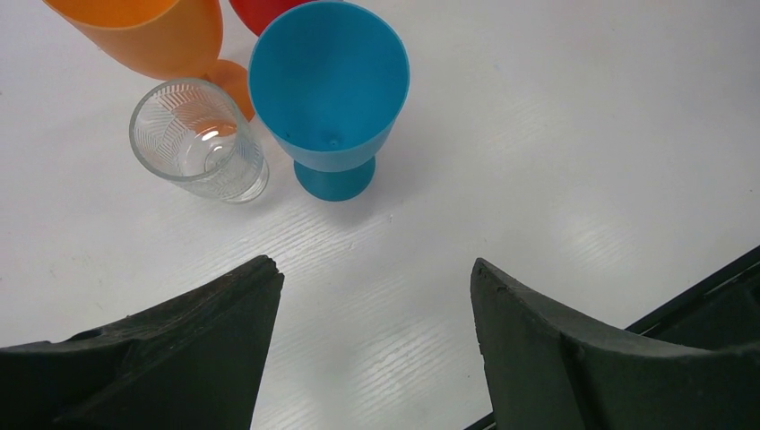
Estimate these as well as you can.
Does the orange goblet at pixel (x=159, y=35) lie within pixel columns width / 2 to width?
no
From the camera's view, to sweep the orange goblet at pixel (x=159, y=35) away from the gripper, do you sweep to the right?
no
